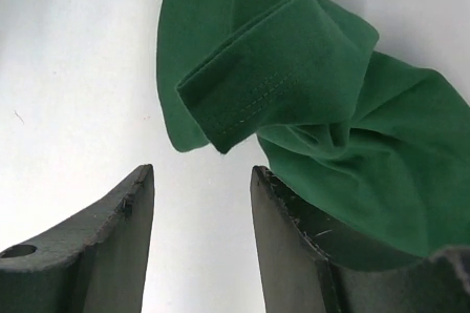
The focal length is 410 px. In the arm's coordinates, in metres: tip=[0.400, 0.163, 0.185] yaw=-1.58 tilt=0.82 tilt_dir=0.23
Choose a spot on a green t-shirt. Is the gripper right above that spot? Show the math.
Green t-shirt: at (369, 134)
Spot straight below the gripper: (260, 124)
Offset right in the picture ≈ 0.071 m
Offset up in the picture ≈ 0.001 m
Picture right, in the arm's axes = (cos(yaw), sin(yaw)) = (cos(-1.58), sin(-1.58)) = (-0.009, -1.000)
Picture up, in the arm's axes = (-sin(yaw), cos(yaw)) = (1.000, -0.009)
Move = offset right · picture right + offset up · picture up = 0.071 · (-0.009, -1.000) + 0.001 · (1.000, -0.009) = (0.000, -0.071) m
New position = tip + move = (0.400, 0.163) + (0.000, -0.071) = (0.400, 0.092) m
Distance to move = √(0.000² + (-0.071)²) = 0.071 m
Lined up (within 0.02 m)? 0.071 ≥ 0.02, so no
